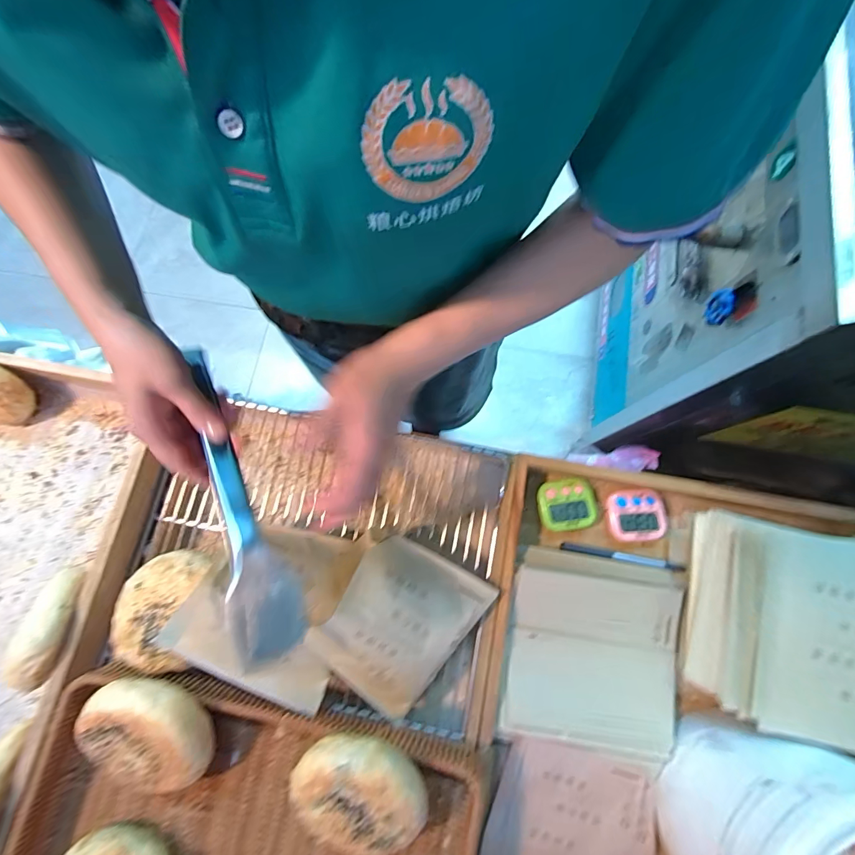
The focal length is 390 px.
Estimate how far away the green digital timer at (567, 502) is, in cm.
47.9
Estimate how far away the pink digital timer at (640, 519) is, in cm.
46.8
